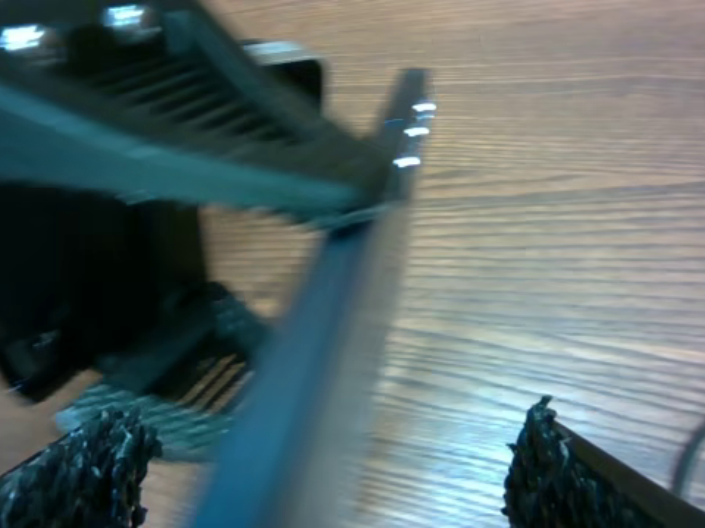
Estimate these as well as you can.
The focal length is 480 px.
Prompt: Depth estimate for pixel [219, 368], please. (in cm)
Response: 15 cm

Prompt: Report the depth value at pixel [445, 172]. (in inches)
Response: 14 in

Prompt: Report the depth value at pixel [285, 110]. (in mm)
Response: 79 mm

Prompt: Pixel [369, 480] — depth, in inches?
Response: 10 in

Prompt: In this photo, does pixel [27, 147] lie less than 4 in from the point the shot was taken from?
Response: yep

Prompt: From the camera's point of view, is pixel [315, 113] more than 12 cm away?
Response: nope

